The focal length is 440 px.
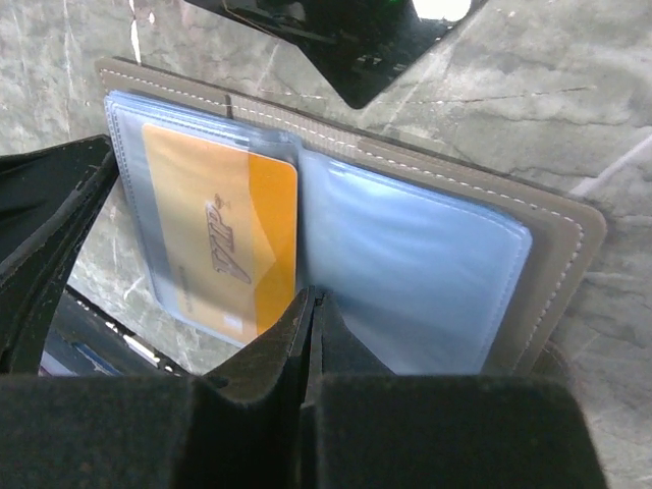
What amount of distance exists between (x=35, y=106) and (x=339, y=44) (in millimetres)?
162

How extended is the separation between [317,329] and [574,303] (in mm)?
63

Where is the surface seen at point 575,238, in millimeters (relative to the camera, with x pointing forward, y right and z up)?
(98, 56, 1)

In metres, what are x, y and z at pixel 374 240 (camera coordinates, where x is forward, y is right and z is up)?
(0.124, 0.014, 0.001)

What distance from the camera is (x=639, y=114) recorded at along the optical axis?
80mm

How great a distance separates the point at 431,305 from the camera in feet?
0.405

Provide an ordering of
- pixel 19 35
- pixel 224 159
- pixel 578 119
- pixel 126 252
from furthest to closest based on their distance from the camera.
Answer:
pixel 126 252
pixel 19 35
pixel 224 159
pixel 578 119

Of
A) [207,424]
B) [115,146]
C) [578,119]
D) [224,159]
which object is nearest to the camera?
[207,424]

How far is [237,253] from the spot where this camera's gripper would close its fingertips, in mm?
30

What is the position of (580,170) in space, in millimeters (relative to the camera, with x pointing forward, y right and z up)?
(91, 53, 15)

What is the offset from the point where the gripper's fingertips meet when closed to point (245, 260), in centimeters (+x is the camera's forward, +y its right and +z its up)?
(0.1, -2.4, 1.3)

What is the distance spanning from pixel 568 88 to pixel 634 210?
2.9 centimetres

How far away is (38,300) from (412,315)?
0.391ft

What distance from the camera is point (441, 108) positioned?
10.0 centimetres

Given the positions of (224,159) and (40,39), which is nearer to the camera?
(224,159)

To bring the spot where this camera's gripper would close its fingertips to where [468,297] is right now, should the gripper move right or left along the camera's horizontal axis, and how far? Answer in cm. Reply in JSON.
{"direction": "right", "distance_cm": 4.1}

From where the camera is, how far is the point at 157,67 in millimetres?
142

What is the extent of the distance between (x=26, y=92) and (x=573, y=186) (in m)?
0.216

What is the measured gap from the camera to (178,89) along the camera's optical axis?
0.141 metres

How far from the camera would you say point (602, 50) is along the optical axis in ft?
0.257

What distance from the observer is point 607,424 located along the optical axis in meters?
0.120

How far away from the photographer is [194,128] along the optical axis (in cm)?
13.0

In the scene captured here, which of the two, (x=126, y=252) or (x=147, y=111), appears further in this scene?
(x=126, y=252)

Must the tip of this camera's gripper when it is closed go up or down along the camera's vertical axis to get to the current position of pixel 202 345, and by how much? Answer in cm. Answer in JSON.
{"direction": "down", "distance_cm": 3.5}

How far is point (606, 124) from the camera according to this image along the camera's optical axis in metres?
0.084

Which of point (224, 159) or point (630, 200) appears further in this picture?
point (224, 159)

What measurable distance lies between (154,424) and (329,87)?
97mm
